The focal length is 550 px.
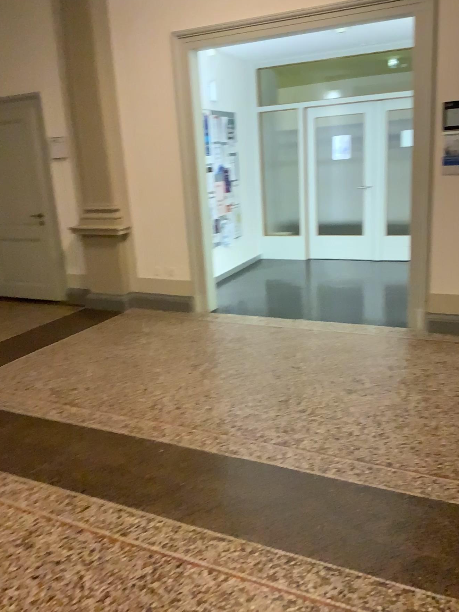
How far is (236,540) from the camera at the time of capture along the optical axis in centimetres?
224

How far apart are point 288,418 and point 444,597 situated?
1447mm

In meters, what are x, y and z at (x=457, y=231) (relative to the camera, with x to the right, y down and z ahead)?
(1.80, -0.59, 4.33)

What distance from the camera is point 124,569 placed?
2126 millimetres

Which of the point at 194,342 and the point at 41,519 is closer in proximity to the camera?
the point at 41,519

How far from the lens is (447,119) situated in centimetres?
414

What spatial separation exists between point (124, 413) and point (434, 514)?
1883mm

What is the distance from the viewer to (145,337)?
4847 mm

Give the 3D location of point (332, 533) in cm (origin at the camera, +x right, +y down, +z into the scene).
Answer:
(41, 91, 224)

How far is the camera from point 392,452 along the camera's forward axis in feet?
9.17

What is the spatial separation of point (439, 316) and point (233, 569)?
3.06 meters

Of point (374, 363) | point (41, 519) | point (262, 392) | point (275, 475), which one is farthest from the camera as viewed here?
point (374, 363)

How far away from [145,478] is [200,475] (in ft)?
0.87

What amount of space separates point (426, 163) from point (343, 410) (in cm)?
217

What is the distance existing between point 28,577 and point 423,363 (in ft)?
9.31

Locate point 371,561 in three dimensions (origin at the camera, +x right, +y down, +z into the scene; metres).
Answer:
(0.53, 0.95, 2.07)

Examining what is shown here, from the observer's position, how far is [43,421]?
11.1 ft

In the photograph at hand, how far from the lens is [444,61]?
13.2 feet

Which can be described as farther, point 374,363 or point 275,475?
point 374,363

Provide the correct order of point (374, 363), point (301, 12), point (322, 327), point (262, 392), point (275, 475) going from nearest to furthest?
point (275, 475), point (262, 392), point (374, 363), point (301, 12), point (322, 327)

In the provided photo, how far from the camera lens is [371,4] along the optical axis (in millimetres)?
4125

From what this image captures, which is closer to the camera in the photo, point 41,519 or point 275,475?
point 41,519

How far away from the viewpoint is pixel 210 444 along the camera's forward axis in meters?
3.00
